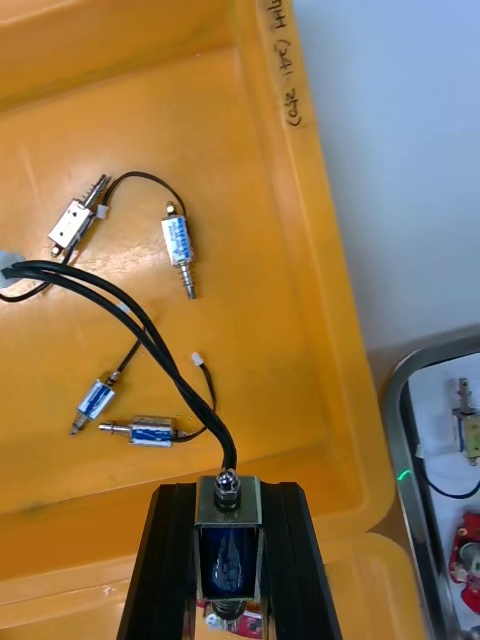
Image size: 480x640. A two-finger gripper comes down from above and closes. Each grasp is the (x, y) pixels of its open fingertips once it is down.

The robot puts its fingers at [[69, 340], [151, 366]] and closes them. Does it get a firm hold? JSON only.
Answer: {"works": false, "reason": "misses"}

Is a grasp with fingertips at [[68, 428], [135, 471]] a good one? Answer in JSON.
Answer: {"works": false, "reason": "slips"}

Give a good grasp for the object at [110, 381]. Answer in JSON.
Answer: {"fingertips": [[73, 387], [120, 417]]}

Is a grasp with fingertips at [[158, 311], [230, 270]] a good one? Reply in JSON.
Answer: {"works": true}

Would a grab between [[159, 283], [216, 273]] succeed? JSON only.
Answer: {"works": true}

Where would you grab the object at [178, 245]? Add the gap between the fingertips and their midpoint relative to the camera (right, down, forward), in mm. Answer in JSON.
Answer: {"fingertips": [[153, 245], [208, 233]], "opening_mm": 37, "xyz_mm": [-32, -46, 253]}

